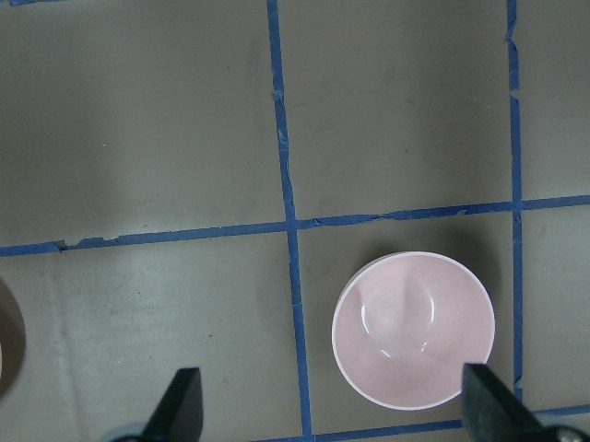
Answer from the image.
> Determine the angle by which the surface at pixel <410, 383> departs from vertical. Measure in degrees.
19
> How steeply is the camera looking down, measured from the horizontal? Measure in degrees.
82
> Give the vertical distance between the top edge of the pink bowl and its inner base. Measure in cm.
6.4
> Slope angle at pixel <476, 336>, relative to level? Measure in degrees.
68
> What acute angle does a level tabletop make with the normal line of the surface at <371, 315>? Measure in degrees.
85
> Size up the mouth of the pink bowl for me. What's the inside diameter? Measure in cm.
14.2
